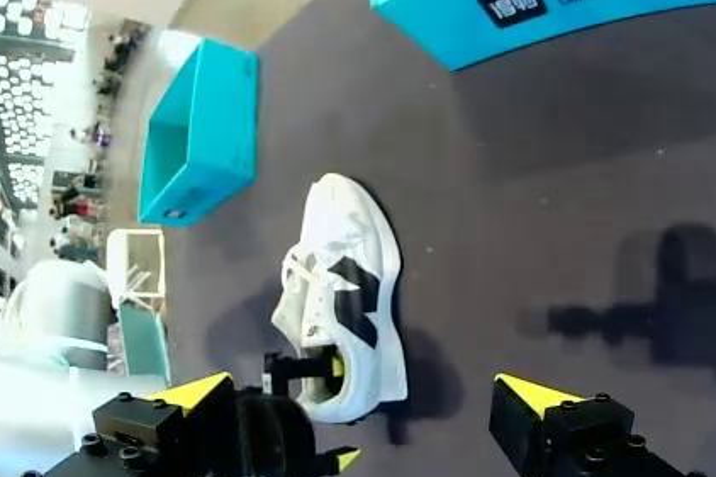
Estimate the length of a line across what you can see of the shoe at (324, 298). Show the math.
Real size: about 12.8 cm
Endpoints: (281, 300), (393, 295)
Size in the image = sqrt((393 - 281)^2 + (300 - 295)^2) = 112 px
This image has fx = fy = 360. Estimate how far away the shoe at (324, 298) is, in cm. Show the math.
Distance = focal length * real size / size in the image = 360 * 12.8 / 112 = 41.1 cm
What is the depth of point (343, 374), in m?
0.360
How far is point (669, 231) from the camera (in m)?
0.220
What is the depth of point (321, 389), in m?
0.359
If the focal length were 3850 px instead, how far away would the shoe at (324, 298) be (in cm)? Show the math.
Distance = focal length * real size / size in the image = 3850 * 12.8 / 112 = 440.0 cm
